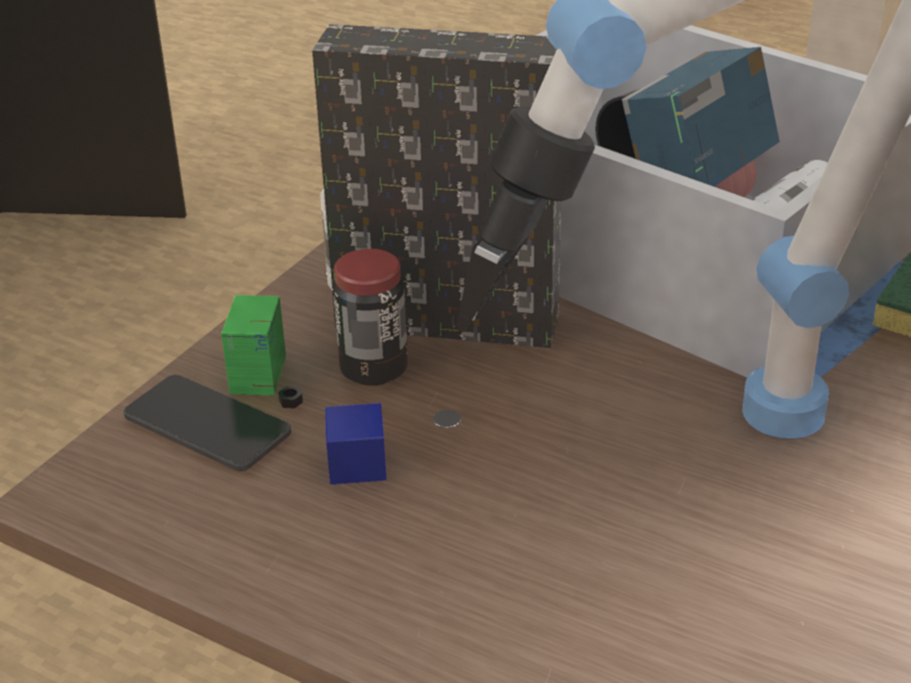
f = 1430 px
[INFO] the cube located at (355, 444) vs point (117, 193) closest: The cube located at (355, 444).
[INFO] camera depth of the jar located at (370, 317): 1.25 m.
[INFO] the phone located at (208, 422) observed depth: 1.25 m.
[INFO] farther from lens, the box located at (432, 168) or point (642, 76): Point (642, 76).
